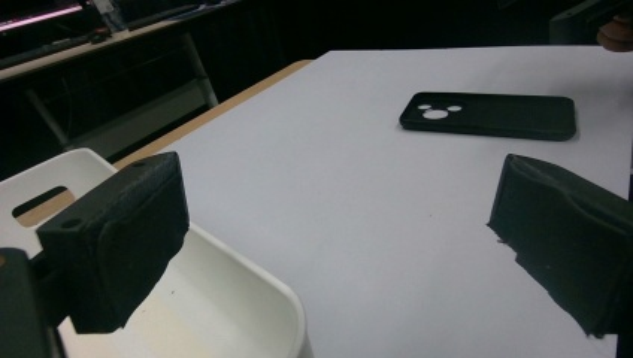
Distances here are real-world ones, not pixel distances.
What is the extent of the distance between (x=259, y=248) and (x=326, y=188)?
0.09 m

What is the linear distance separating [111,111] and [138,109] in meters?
0.25

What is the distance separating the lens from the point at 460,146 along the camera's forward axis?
32.9 centimetres

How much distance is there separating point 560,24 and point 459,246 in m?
0.20

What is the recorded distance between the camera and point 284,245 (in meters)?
0.27

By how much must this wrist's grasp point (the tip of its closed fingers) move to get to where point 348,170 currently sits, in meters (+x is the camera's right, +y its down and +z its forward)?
(0.023, -0.011, 0.223)

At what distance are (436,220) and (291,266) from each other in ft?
0.39

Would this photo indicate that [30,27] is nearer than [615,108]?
No

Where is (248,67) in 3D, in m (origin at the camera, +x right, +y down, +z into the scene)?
(-0.528, -0.870, 2.520)

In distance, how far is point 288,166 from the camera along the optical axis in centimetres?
36.6

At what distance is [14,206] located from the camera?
0.25 metres

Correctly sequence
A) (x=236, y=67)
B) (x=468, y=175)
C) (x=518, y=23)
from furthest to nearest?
(x=236, y=67) → (x=518, y=23) → (x=468, y=175)

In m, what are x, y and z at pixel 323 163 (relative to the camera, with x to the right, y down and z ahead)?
(0.008, -0.018, 0.356)

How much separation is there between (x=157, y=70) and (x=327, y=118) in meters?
1.84

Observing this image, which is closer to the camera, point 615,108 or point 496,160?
point 496,160

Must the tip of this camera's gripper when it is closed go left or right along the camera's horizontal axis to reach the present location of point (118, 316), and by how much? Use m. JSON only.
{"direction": "left", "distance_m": 0.048}

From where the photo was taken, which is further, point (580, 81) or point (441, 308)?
point (580, 81)

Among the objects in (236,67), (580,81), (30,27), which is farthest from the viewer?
(236,67)

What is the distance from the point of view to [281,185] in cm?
33.7

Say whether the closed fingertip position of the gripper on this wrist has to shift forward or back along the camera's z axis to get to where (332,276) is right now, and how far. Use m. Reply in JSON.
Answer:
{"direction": "forward", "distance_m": 0.120}

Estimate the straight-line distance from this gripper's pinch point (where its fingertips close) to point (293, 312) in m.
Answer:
0.05

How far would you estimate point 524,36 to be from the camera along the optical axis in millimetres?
961

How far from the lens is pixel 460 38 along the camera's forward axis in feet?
3.59

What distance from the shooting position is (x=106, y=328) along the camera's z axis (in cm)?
6.2

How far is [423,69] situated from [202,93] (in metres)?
1.61

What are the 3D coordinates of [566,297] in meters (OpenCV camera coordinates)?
(0.054, 0.025, 0.069)

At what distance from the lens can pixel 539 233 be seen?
7.4cm
